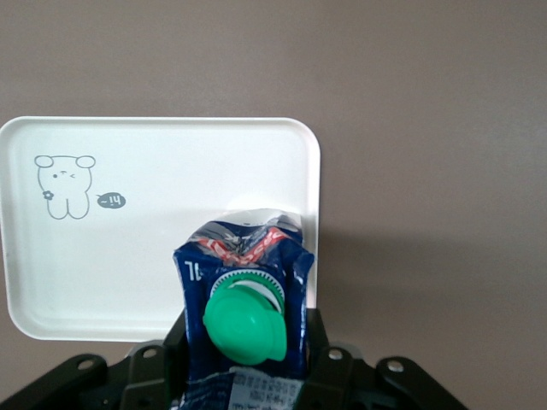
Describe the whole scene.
A white rectangular tray with rounded corners and a small cartoon animal drawing lies on a plain grey-brown surface. In front of it, at the bottom of the view, a black gripper has a dark blue package with a green cap between its jaws.
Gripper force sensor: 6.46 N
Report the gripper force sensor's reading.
The gripper force sensor reads 6.46 N.
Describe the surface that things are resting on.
A plain grey-brown tabletop.
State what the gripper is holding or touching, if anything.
The gripper is holding a dark blue carton or pouch with a green cap.
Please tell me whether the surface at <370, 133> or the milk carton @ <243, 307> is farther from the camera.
The surface at <370, 133>.
